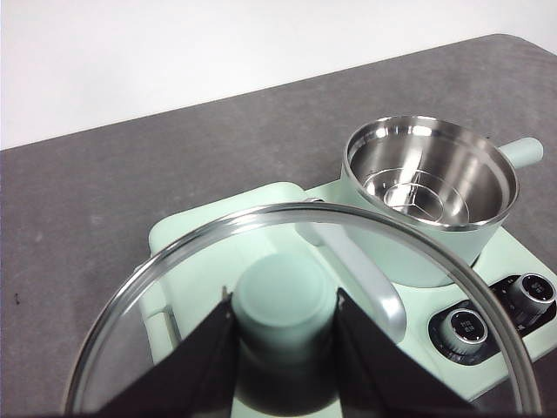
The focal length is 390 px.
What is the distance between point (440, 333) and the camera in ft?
1.11

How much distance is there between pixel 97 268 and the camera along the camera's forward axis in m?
0.44

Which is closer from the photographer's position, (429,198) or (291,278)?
(291,278)

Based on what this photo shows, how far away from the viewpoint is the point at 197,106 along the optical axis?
677 millimetres

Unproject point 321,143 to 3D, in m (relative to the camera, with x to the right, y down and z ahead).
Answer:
(0.057, -0.104, 0.616)

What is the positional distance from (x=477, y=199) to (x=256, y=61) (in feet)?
1.46

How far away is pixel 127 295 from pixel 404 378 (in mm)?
119

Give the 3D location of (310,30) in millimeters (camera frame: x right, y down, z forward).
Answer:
(43, -310, 685)

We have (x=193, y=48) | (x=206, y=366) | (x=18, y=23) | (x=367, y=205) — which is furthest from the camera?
(x=193, y=48)

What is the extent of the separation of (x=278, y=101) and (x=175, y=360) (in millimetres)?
650

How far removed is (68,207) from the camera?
50.6cm

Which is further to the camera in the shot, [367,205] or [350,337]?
[367,205]

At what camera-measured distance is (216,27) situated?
0.61 m

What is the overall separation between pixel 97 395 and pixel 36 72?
0.54 metres

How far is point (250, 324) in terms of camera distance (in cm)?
10.4

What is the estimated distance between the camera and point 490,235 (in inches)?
13.53

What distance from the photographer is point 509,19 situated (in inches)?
35.66

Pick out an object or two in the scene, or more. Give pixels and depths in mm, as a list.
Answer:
- lid (157,288): 167 mm
